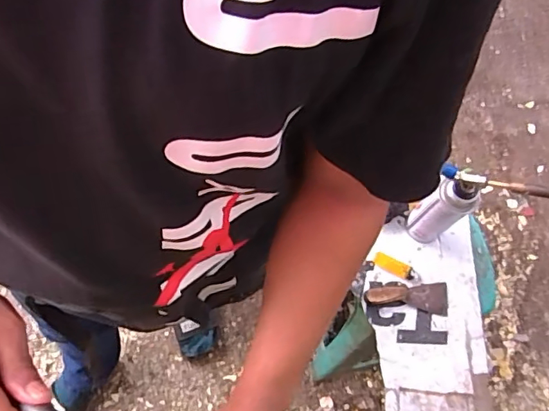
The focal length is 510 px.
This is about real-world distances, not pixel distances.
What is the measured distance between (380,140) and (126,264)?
7.29 inches

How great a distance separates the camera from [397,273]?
894 mm

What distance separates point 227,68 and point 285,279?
0.255 m

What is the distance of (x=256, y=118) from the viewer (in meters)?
0.240

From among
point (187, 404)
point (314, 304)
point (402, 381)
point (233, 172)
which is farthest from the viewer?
point (187, 404)

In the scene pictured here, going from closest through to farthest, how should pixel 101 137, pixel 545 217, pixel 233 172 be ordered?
pixel 101 137 < pixel 233 172 < pixel 545 217

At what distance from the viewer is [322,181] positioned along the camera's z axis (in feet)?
1.315

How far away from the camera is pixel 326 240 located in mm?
414

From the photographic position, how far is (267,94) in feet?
0.758

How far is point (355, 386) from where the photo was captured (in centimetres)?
125.6

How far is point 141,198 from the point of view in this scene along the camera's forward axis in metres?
0.284

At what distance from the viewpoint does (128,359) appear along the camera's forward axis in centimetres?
124.9

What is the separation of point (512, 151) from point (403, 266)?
0.744m

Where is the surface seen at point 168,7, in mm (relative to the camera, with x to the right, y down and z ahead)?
(-39, -73, 188)

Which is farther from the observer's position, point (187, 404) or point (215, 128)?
point (187, 404)

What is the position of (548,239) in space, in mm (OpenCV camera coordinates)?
(729, 90, 1354)

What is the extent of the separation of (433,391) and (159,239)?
64.4 cm

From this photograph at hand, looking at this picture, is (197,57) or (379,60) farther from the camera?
(379,60)

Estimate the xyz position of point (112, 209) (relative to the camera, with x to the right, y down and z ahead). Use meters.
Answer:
(-0.091, 0.002, 0.284)

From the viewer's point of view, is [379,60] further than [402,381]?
No

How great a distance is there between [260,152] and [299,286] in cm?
18.9

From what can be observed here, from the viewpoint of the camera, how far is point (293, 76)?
0.230 meters

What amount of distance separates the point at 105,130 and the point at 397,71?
14.2cm
